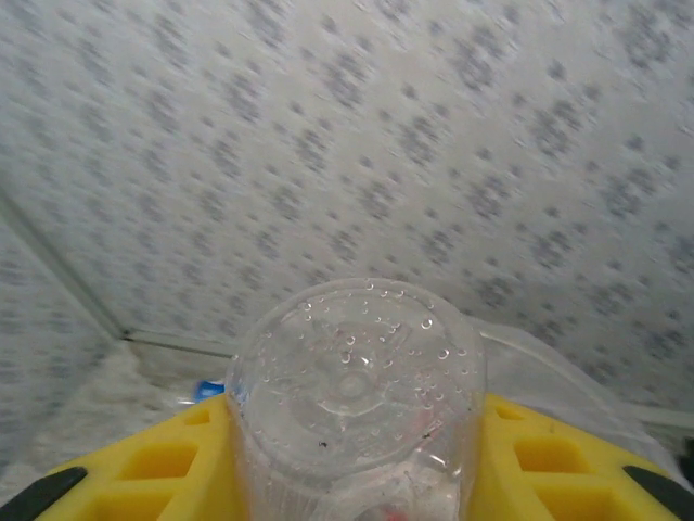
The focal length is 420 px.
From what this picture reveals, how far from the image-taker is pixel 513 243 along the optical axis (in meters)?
0.44

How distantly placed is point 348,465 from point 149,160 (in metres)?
0.55

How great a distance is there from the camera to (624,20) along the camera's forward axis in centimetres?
28.7

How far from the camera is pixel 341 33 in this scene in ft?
1.17

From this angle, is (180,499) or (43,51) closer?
(180,499)

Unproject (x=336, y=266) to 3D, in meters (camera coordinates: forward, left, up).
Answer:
(0.554, 0.015, -0.007)

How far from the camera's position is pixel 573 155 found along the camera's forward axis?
357 millimetres

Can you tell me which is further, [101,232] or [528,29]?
[101,232]

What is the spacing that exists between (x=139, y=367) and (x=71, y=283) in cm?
21.6

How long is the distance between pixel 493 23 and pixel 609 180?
0.17 metres

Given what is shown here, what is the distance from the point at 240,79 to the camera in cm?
42.0

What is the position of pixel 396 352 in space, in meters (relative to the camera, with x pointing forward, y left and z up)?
(0.100, -0.011, -0.022)

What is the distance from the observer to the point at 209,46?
0.41 meters

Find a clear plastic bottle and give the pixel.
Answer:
(358, 380)

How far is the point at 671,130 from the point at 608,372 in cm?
31.0

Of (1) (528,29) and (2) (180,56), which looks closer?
(1) (528,29)

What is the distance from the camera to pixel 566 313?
1.549 ft

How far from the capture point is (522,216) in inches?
16.24
